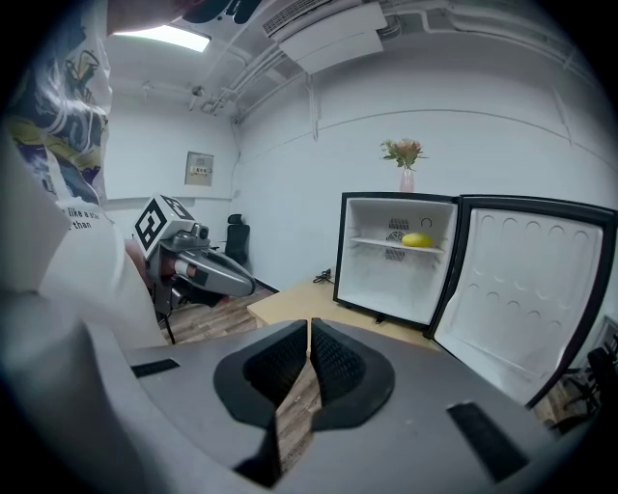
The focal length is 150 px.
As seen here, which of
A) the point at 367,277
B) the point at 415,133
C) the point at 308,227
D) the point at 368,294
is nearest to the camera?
the point at 368,294

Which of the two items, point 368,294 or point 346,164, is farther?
point 346,164

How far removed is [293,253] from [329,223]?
0.612 metres

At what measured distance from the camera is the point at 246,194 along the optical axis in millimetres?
2207

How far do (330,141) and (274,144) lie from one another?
0.896 meters

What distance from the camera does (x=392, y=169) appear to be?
98.5 cm

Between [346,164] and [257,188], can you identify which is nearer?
[346,164]

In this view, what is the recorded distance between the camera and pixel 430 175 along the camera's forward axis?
824 millimetres

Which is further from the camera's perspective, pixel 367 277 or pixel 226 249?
pixel 226 249

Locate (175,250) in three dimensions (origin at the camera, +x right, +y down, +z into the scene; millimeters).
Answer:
(-168, 5, 144)

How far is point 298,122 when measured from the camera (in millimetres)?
1435

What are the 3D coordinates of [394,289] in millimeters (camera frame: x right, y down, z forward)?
(399, 205, 620)

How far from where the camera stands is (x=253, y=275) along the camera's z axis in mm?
2404

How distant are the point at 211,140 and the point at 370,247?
115.30 inches

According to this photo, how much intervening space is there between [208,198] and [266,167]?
47.21 inches

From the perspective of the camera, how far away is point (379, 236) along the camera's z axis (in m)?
0.646

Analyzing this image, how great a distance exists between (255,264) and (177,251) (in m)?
2.301

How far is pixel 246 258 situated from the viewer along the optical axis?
94.10 inches

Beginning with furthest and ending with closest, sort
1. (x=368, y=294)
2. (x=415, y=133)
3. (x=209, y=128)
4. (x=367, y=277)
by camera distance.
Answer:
(x=209, y=128) → (x=415, y=133) → (x=367, y=277) → (x=368, y=294)

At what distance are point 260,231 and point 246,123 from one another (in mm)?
2038

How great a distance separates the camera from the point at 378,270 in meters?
0.667

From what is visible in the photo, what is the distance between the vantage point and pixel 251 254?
2333 millimetres

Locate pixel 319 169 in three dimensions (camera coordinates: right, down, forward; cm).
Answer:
(9.1, -78.9, 137.9)
